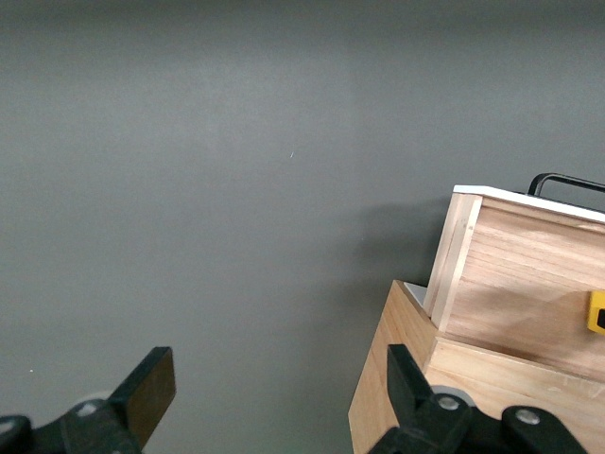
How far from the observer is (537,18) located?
51.2cm

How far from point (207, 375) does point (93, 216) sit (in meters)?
0.33

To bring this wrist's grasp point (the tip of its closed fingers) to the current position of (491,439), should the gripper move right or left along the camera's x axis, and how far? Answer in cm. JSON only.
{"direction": "right", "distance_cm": 6.1}

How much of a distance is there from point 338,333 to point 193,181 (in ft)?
1.12

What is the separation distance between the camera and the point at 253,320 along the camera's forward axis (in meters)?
0.61

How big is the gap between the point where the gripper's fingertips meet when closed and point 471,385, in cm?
31.3

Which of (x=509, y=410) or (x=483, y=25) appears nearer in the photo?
(x=509, y=410)

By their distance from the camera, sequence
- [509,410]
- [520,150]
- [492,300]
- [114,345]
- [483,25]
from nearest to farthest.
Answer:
[509,410]
[492,300]
[483,25]
[520,150]
[114,345]

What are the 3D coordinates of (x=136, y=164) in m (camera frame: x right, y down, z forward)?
(-0.261, -0.104, 0.564)

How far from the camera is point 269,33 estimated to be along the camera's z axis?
1.718 feet

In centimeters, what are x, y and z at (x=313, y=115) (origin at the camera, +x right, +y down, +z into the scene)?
(1.2, -17.1, 54.5)

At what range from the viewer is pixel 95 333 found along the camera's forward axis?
2.044 ft

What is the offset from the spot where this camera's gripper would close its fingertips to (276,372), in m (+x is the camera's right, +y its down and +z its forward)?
(-0.040, 0.181, 0.466)

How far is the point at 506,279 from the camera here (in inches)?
18.18

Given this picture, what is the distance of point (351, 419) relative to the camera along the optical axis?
621 millimetres

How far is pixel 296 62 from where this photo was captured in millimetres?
531

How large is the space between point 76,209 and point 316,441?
571 mm

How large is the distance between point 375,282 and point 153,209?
37.3 centimetres

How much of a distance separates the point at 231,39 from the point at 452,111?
34.0 cm

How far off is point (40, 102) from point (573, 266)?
30.71 inches

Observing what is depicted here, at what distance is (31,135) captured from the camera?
0.56 metres

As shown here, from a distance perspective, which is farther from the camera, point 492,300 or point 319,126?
point 319,126

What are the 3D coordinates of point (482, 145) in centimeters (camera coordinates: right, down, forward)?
(26.7, -12.9, 54.8)

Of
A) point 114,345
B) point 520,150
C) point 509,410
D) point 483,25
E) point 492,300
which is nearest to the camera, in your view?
point 509,410

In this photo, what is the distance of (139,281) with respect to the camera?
0.60m

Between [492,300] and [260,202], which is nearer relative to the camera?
[492,300]

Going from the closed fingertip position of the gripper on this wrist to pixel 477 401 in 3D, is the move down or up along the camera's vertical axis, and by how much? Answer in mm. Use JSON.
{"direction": "down", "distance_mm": 123}
